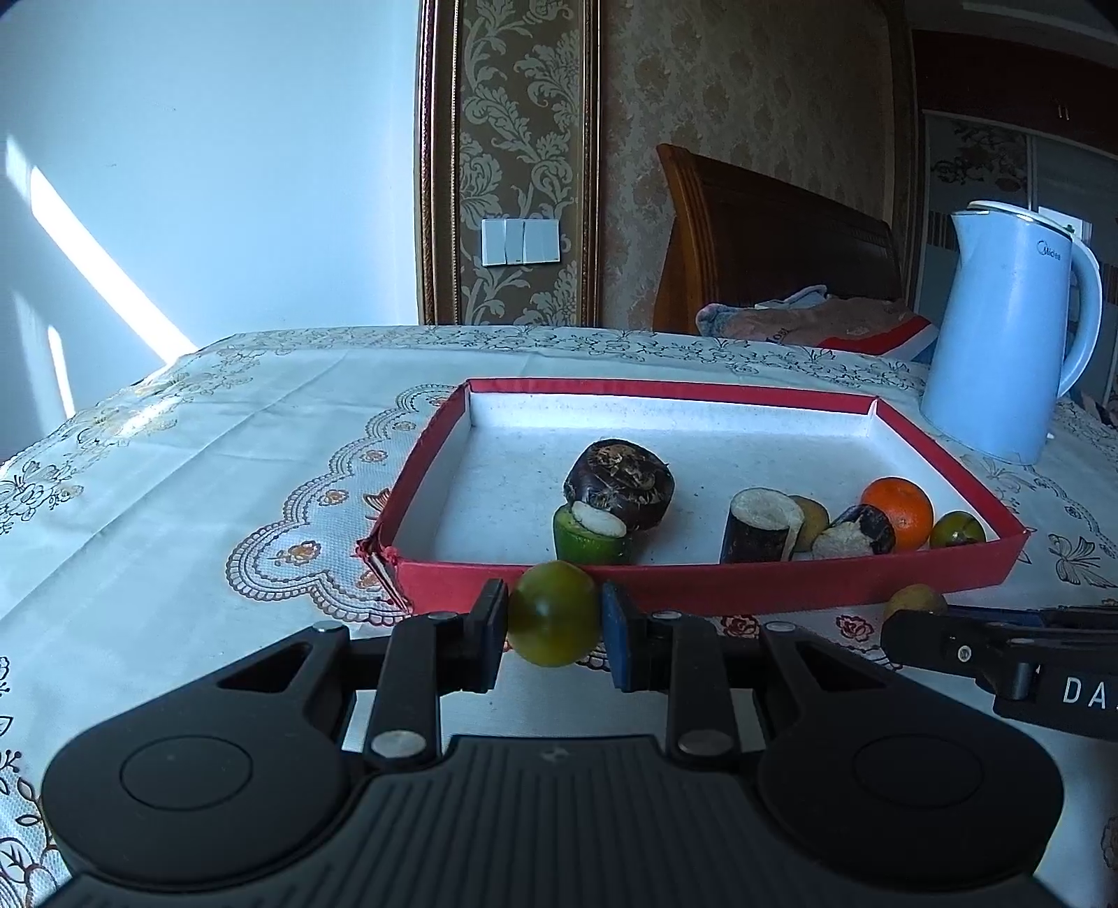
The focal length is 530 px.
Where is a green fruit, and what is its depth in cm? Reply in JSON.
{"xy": [553, 603], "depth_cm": 14.6}
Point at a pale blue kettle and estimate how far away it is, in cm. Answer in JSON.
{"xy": [999, 373], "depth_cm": 33.4}
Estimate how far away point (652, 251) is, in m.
1.221
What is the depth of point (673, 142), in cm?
113.8
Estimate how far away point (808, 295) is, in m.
1.451
